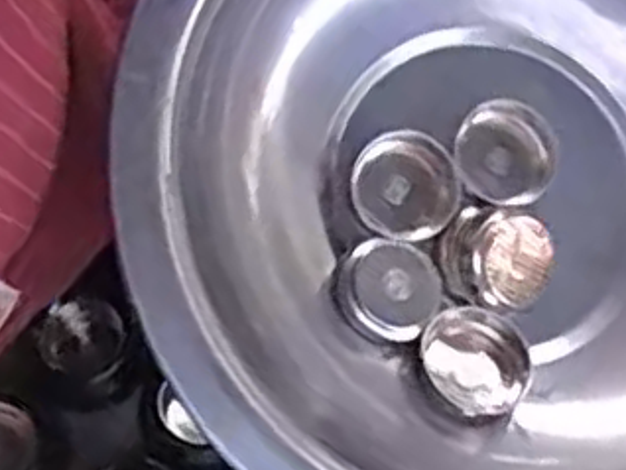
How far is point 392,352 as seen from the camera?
442 millimetres

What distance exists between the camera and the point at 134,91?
40.6cm

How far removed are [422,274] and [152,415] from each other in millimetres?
184

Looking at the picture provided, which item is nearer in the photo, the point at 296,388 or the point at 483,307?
the point at 296,388

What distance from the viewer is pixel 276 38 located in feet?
1.507

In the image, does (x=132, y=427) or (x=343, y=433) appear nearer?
(x=343, y=433)

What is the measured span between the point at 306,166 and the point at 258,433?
0.120 meters

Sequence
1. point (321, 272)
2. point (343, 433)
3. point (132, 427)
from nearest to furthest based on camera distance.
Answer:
point (343, 433), point (321, 272), point (132, 427)

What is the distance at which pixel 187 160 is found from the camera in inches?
16.53

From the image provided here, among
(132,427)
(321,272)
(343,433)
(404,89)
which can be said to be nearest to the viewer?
(343,433)

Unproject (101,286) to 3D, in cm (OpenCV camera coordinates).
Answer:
(-11.2, 2.7, 60.5)

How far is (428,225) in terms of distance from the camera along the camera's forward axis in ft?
1.516

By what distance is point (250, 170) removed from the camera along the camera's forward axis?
1.449ft

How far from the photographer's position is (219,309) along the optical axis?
405mm

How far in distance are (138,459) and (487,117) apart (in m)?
0.245

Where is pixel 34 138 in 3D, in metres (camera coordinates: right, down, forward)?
(-0.091, -0.032, 0.375)

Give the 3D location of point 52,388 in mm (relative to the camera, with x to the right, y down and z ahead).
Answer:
(-133, 78, 588)

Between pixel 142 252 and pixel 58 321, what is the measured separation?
22.1 cm

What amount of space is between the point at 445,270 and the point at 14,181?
0.595 ft

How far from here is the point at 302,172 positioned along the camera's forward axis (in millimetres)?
457

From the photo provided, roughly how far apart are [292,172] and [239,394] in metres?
0.103

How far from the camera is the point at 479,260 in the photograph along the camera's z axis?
46.5 cm

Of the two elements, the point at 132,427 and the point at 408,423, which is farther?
the point at 132,427
